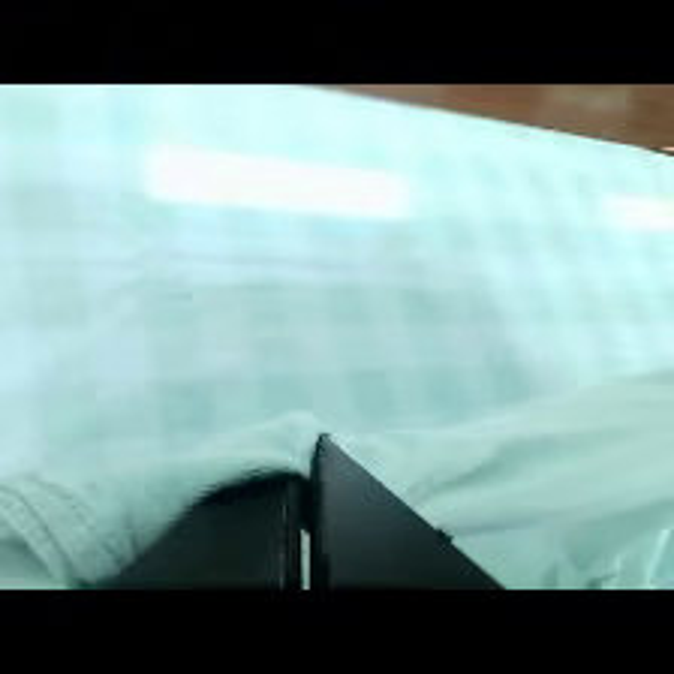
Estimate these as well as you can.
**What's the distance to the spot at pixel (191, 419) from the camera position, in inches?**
18.7 inches

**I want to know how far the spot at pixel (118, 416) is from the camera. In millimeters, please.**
454 millimeters

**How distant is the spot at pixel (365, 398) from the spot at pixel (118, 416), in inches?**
7.3 inches

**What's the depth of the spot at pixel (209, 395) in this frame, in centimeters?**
48.9 centimeters

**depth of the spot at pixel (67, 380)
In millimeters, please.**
450 millimeters

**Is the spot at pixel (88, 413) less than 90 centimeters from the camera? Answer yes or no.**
Yes

